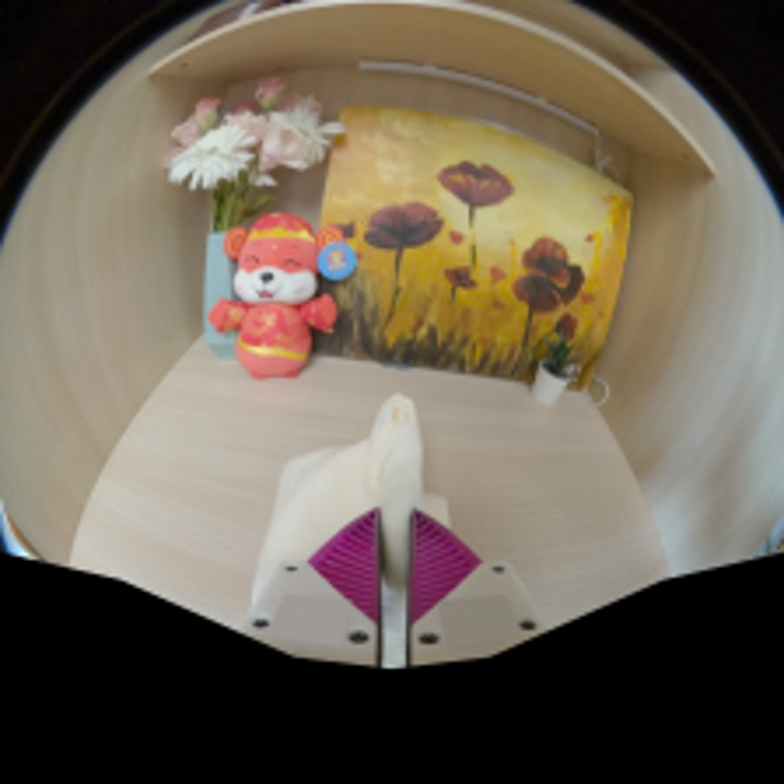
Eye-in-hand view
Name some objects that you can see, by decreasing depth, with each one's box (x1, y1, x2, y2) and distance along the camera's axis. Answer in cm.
1. small potted plant: [532, 315, 578, 406]; 43.5 cm
2. poppy flower painting: [315, 105, 634, 388]; 37.9 cm
3. red plush toy: [210, 214, 336, 378]; 35.7 cm
4. light blue vase: [203, 231, 238, 360]; 35.1 cm
5. pink flower: [259, 116, 312, 172]; 25.0 cm

